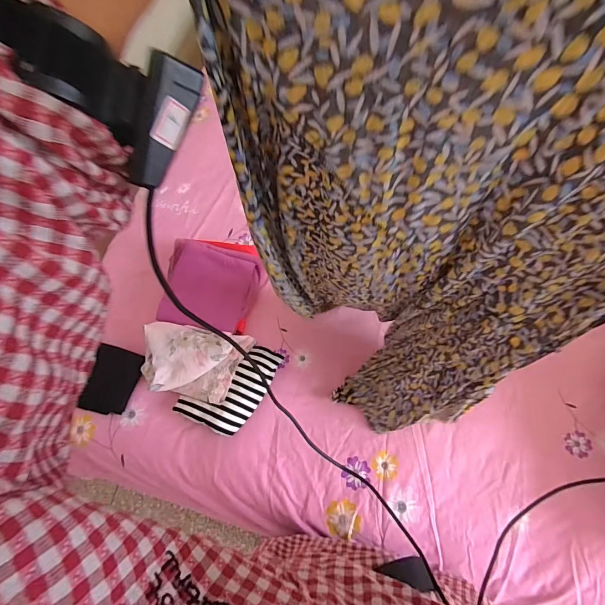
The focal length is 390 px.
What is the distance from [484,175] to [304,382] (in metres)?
0.590

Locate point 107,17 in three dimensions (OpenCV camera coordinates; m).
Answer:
(-0.091, -0.133, 0.180)

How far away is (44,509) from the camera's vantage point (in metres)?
0.159

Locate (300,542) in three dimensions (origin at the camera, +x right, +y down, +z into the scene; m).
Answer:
(-0.003, 0.395, 0.634)

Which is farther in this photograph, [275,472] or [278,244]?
[275,472]

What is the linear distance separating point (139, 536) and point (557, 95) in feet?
1.262

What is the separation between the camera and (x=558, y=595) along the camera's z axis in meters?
0.647

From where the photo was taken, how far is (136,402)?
86.5 cm

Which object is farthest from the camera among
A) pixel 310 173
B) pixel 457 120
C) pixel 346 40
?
pixel 310 173

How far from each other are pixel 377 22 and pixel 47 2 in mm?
188

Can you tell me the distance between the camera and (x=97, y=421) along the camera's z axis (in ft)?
2.805

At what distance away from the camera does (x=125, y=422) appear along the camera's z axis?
85.1 cm

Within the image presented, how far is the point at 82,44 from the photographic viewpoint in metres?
0.175

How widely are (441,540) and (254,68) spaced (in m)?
0.788

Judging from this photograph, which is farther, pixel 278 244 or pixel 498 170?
pixel 278 244

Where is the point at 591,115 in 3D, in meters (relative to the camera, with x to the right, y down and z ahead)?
(0.213, -0.137, 0.283)

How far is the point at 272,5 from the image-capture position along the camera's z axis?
9.93 inches

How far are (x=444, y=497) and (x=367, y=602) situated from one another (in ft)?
1.841

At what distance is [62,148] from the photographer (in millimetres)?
169

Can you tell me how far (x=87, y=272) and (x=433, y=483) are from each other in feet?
2.432

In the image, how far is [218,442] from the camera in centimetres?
80.5

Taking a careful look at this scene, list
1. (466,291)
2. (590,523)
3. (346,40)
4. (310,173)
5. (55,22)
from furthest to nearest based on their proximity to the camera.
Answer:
1. (590,523)
2. (466,291)
3. (310,173)
4. (346,40)
5. (55,22)

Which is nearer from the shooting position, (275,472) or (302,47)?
(302,47)
